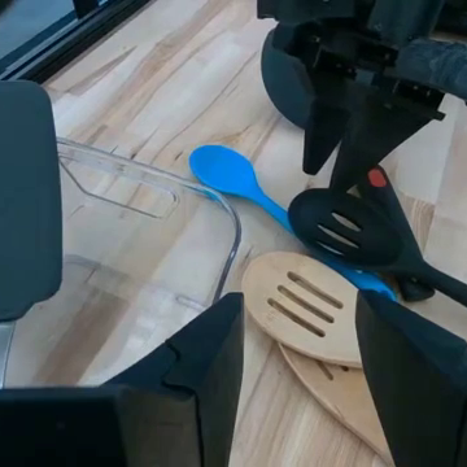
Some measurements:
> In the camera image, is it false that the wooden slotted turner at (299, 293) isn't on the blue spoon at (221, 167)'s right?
yes
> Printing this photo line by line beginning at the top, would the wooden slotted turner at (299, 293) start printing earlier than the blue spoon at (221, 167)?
no
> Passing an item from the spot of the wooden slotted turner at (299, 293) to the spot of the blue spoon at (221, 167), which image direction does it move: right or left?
left
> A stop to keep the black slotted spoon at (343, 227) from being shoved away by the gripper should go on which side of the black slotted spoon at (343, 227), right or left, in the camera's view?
right
